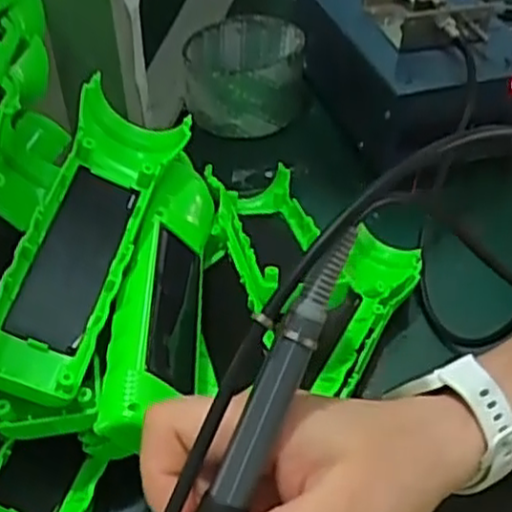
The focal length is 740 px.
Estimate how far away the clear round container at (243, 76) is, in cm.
53.6
